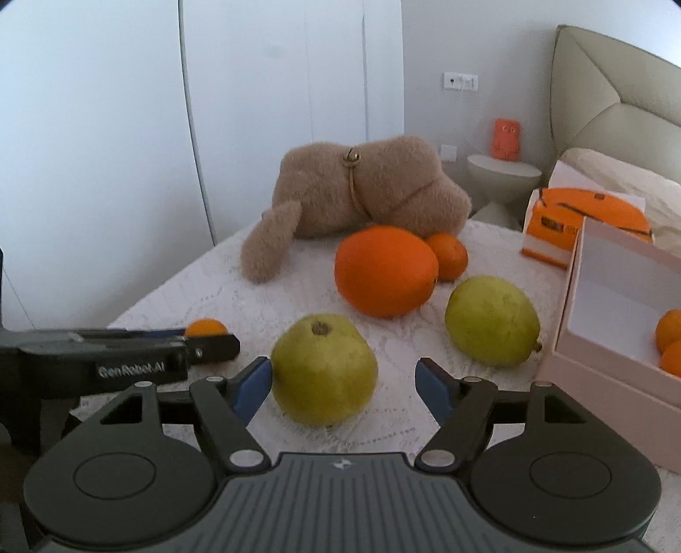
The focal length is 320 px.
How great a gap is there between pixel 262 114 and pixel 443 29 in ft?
3.757

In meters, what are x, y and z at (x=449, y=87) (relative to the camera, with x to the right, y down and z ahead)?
(0.520, -0.916, 1.308)

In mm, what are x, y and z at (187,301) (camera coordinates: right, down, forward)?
(-142, 22, 278)

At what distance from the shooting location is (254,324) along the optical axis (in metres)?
0.252

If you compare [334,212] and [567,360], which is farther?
[334,212]

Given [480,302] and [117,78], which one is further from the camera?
[117,78]

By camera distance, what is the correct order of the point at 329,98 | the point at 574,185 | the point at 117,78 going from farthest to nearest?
the point at 329,98
the point at 117,78
the point at 574,185

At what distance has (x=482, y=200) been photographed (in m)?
1.504

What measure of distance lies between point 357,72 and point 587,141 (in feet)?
3.147

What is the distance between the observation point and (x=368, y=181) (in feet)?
1.001

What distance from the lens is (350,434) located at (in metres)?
0.168

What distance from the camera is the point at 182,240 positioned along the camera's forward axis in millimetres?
577

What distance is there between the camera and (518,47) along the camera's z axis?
1021mm

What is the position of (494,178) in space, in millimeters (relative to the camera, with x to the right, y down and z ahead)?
(621, -403, 1167)

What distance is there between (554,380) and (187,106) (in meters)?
0.654

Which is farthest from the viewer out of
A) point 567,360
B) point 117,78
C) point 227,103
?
point 227,103

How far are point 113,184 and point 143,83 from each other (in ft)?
0.586

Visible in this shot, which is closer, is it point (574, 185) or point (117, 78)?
point (574, 185)

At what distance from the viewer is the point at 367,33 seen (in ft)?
3.193

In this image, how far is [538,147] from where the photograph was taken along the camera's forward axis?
122.7 centimetres

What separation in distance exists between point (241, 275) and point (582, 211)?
0.358m

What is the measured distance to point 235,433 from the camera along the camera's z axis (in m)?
0.063

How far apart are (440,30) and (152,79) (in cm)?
137.4
